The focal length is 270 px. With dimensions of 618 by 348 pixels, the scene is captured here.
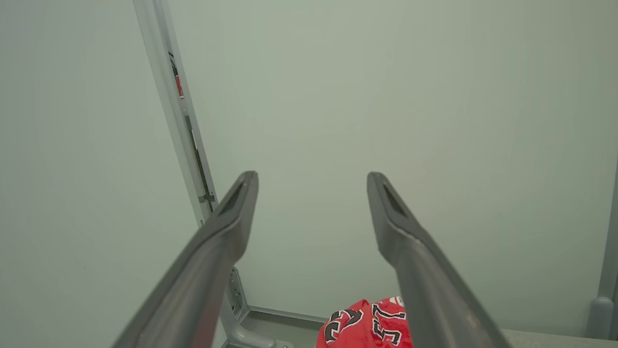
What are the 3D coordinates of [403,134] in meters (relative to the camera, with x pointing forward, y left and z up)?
(0.595, -0.208, 0.087)

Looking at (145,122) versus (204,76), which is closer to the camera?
(145,122)

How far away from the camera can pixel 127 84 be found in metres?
0.55

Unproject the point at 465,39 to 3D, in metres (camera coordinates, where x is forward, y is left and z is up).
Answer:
(0.498, -0.293, 0.252)

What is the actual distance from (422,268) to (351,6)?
23.77 inches

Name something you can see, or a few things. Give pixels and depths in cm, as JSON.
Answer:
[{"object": "pale wall", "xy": [448, 114], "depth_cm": 55.1}]

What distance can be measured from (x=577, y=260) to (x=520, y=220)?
139 mm

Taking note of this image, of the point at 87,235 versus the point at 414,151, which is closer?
the point at 87,235

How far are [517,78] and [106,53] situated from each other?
78.1 cm

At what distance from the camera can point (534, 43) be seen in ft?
1.52

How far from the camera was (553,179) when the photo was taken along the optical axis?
20.56 inches

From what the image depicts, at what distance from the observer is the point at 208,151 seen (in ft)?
2.66

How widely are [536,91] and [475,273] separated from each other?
41.5 centimetres

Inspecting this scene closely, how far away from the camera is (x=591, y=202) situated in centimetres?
51.0

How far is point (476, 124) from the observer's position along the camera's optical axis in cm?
54.0

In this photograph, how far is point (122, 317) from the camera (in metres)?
0.54

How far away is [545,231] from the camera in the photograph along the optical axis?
0.56 meters

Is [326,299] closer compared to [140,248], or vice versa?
[140,248]
